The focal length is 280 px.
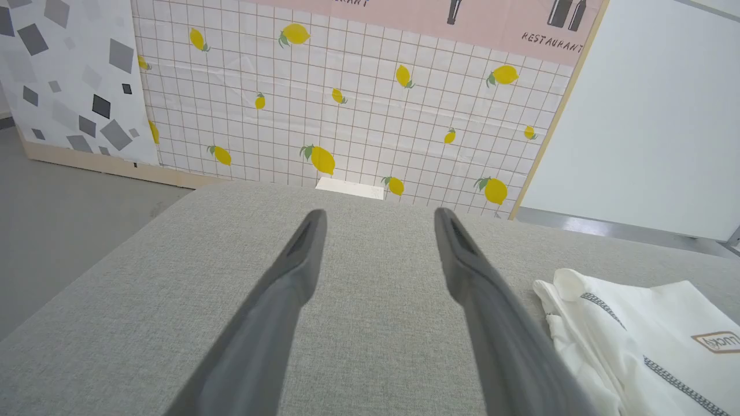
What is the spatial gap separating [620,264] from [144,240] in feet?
1.968

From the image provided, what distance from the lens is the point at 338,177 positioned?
982 millimetres

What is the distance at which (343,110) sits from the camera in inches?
34.44

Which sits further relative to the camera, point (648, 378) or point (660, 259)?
point (660, 259)

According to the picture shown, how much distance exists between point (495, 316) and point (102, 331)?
0.901 feet

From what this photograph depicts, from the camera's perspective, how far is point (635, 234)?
1204 millimetres

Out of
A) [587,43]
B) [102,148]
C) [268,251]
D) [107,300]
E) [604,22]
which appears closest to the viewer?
[107,300]

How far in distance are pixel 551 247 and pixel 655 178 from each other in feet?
3.828

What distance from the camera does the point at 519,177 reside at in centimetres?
93.2

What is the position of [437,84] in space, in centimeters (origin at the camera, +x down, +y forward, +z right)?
(-32.7, 82.3, 20.3)

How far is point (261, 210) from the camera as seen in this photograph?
15.04 inches

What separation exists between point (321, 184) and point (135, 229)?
0.569 meters

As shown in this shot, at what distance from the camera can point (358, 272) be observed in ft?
0.963

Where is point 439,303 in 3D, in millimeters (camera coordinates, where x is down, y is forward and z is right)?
(101, 268, 69)

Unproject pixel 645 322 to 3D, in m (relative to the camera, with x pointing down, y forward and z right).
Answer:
(0.117, 0.248, 0.258)

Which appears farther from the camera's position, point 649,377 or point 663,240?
point 663,240

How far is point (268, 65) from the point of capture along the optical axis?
2.708ft

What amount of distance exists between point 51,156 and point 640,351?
1659 mm

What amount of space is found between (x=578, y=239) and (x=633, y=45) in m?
0.918

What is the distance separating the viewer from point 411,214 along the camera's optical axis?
0.419 metres

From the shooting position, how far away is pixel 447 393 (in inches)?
7.67

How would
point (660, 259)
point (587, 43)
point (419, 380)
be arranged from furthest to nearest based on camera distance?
point (587, 43) → point (660, 259) → point (419, 380)

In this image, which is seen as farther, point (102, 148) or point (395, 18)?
point (102, 148)
